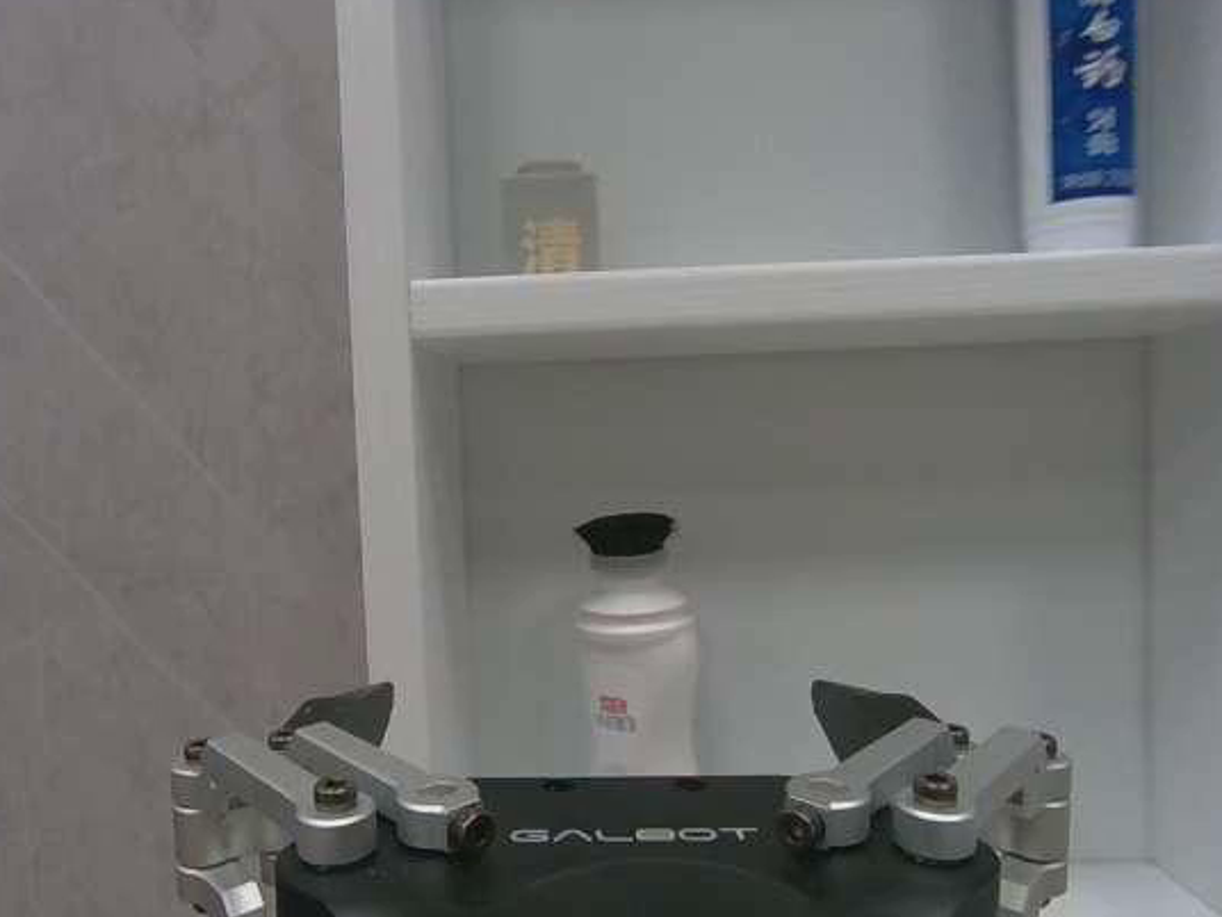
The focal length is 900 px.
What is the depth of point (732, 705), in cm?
36.1
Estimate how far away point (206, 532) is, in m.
0.374
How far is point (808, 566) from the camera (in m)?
0.356
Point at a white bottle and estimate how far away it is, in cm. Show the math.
Location: (637, 623)
Edge pixels: (580, 644), (696, 644)
Apparent size = 696 - 580 = 116 px
Real size ~ 3.8 cm
Distance = focal length * real size / apparent size = 900 * 3.8 / 116 = 29.5 cm
